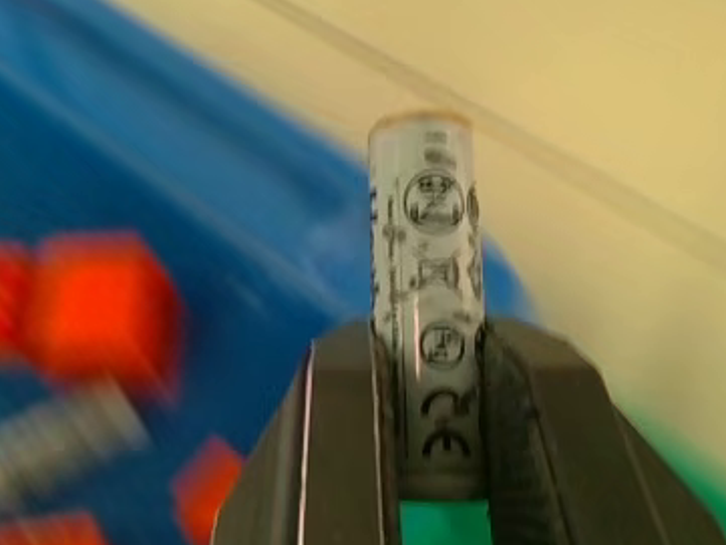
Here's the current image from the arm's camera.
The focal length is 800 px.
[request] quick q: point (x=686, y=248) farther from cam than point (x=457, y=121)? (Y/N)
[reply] Y
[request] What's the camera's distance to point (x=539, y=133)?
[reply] roughly 9.8 inches
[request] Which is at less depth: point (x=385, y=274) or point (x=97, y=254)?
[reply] point (x=385, y=274)
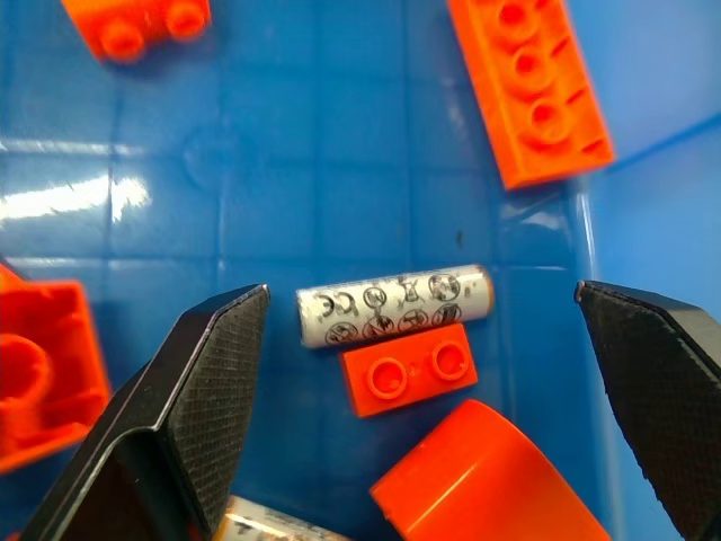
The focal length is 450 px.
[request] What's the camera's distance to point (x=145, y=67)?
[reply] roughly 4.7 inches
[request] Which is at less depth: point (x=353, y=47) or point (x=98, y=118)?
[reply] point (x=98, y=118)
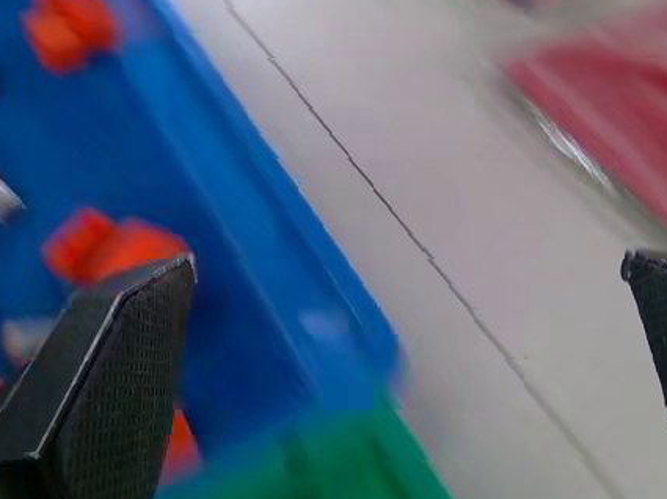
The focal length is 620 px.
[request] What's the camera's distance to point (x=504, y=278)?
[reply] roughly 11.9 inches
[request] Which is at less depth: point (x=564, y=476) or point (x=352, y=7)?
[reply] point (x=564, y=476)
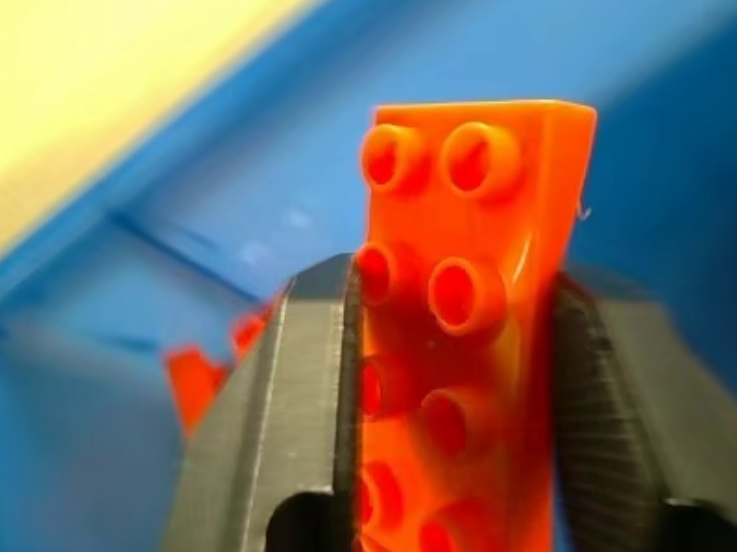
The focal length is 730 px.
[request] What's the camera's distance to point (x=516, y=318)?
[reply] roughly 3.3 inches
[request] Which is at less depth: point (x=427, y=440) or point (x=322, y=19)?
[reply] point (x=427, y=440)
